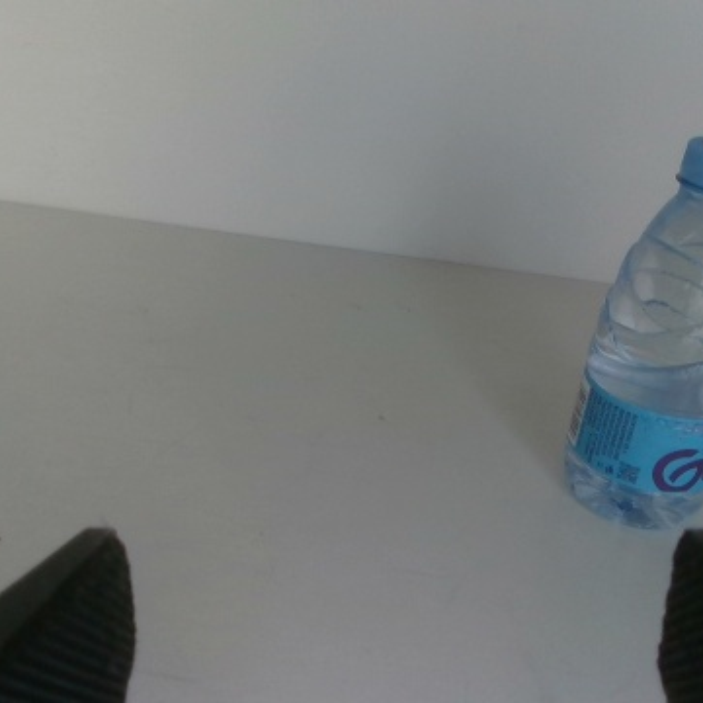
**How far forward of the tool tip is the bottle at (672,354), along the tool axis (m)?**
Estimated 0.226 meters.

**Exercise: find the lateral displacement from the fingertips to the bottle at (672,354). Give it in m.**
0.117 meters right or so.

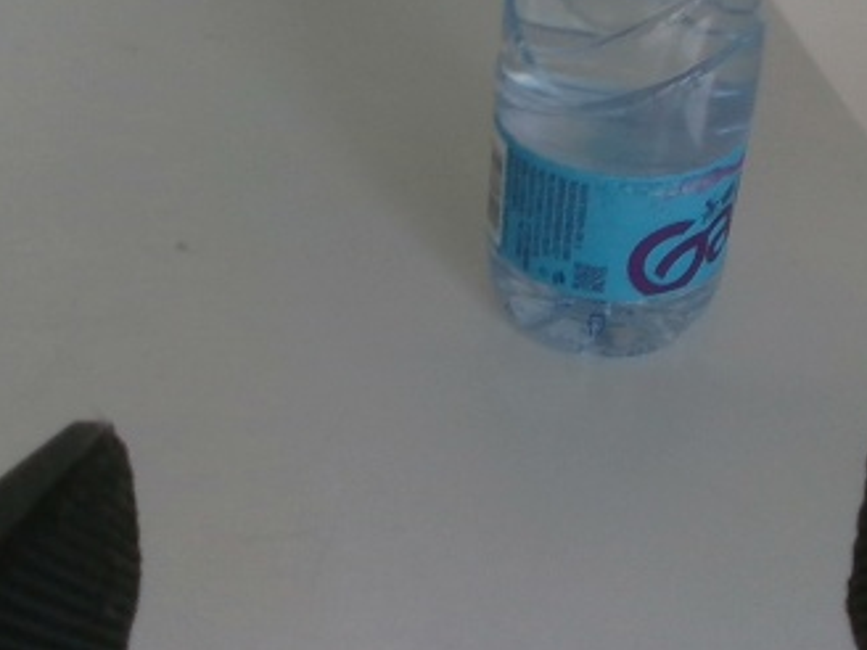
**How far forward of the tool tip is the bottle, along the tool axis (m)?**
Estimated 0.159 meters.

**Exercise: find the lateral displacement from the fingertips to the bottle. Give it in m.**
0.037 meters right or so.

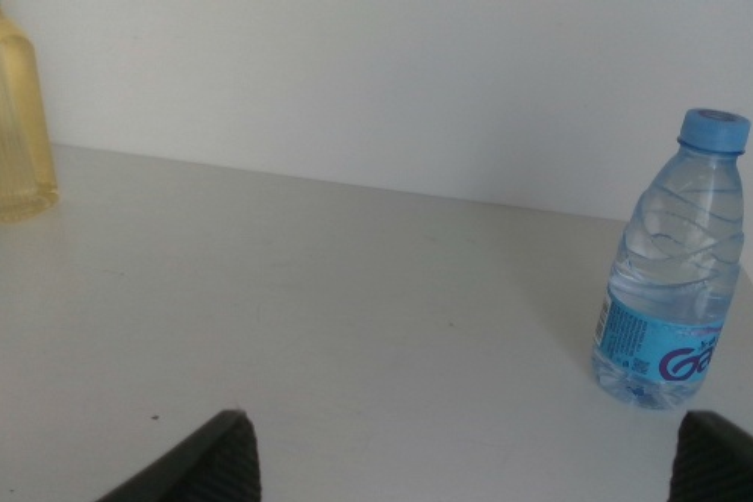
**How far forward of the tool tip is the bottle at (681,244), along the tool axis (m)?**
Estimated 0.230 meters.

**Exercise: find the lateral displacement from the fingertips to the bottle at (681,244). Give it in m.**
0.118 meters right or so.

